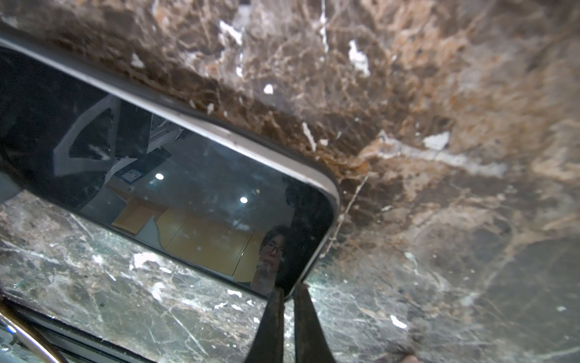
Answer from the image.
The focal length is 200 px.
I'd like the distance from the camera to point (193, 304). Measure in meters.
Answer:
0.130 meters
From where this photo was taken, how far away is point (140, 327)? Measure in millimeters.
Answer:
157 millimeters
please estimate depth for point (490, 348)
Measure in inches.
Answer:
3.8 inches
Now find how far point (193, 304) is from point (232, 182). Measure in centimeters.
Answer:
9.8 centimeters
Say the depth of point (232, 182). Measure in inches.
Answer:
3.1 inches
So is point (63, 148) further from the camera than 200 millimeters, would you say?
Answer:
nope
